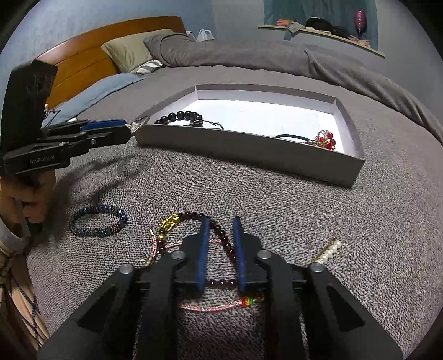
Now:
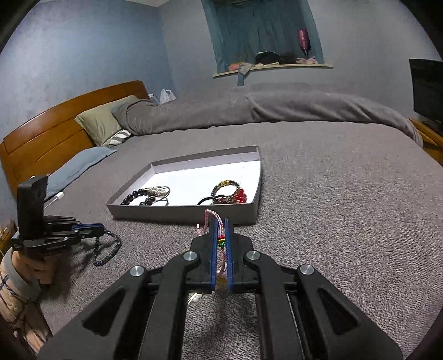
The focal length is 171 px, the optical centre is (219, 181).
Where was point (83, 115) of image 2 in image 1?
[111, 43]
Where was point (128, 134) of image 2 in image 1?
[159, 64]
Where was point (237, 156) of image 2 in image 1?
[309, 101]
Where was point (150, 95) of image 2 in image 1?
[187, 32]
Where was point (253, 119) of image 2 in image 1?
[310, 74]
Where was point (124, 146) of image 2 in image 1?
[154, 75]
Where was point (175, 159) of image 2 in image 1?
[229, 86]
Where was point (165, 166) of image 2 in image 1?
[214, 92]
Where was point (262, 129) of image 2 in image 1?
[322, 86]
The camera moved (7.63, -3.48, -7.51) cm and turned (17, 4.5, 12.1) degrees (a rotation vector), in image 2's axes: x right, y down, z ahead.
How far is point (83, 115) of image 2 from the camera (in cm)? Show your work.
Same point in image 1: (111, 43)
Lens distortion: too large to triangulate
Depth by eye ≈ 100.4 cm
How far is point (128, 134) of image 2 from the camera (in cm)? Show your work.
Same point in image 1: (159, 64)
Lens distortion: too large to triangulate
Depth by eye ≈ 110.6 cm
